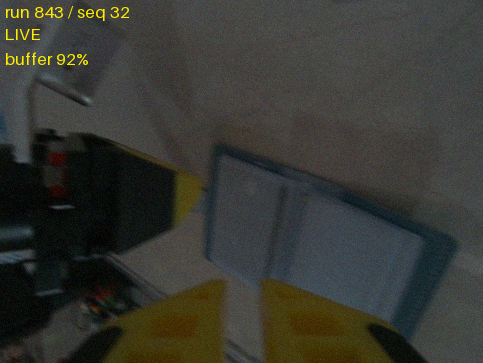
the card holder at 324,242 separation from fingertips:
3.4 inches
